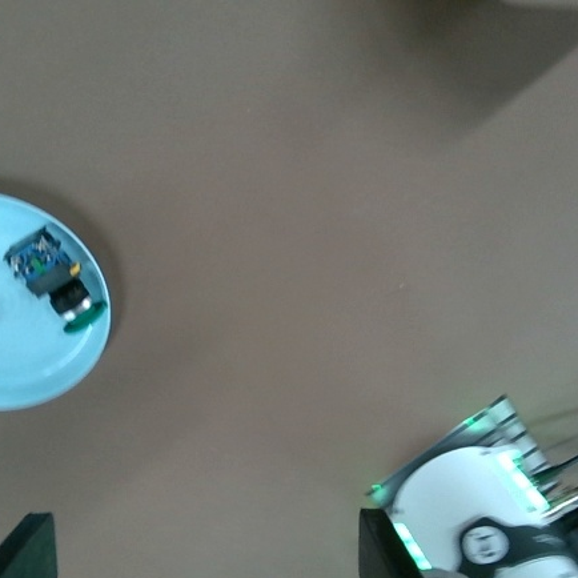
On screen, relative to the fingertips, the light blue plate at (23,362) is higher.
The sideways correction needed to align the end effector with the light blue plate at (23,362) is 7.0 inches to the left.
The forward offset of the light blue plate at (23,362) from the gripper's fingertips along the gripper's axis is 10.8 inches.
